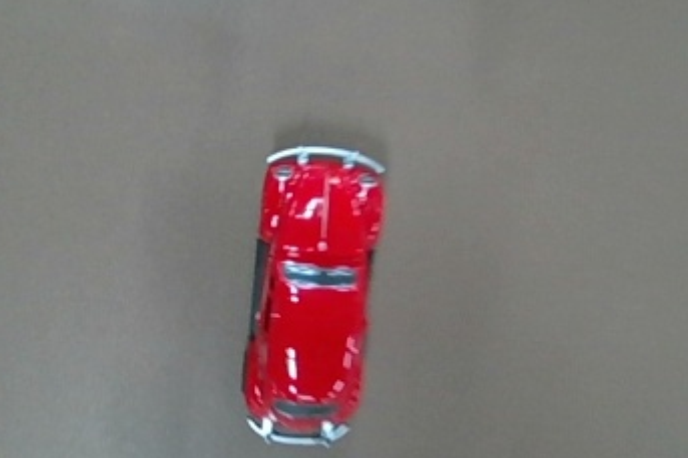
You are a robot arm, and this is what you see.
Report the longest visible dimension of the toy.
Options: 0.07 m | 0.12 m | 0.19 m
0.12 m
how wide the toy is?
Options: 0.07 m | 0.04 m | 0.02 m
0.04 m
